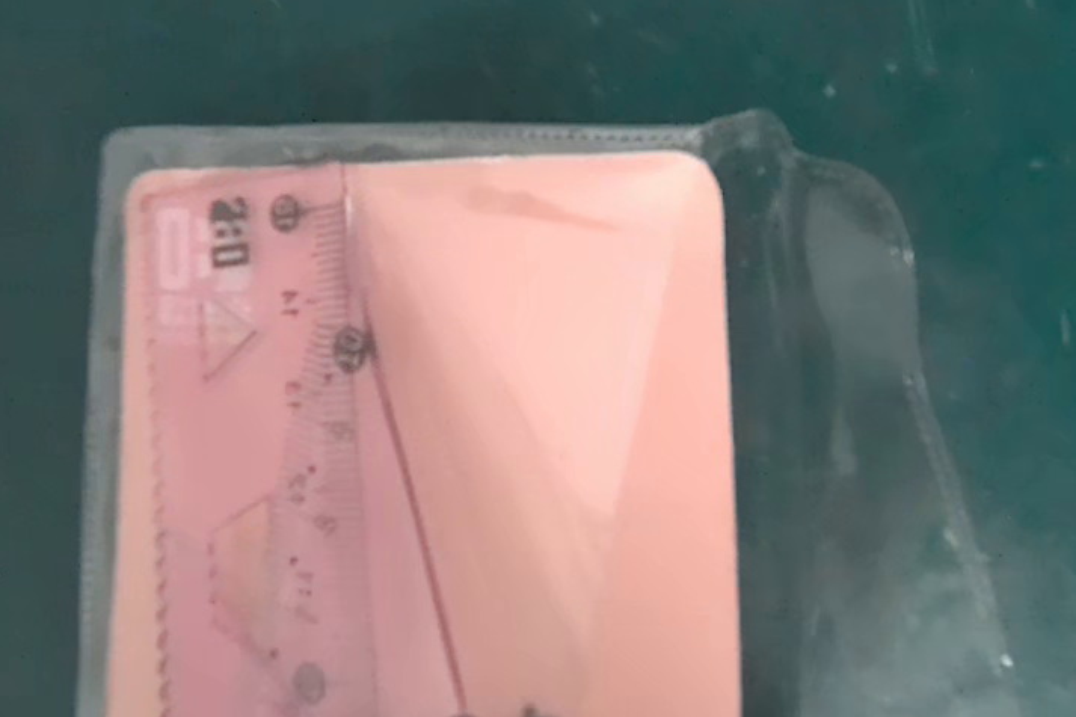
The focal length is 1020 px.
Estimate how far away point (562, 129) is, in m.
0.13
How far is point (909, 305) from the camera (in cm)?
12.6
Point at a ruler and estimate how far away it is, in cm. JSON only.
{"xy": [249, 283], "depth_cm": 10.7}
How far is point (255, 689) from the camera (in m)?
0.10
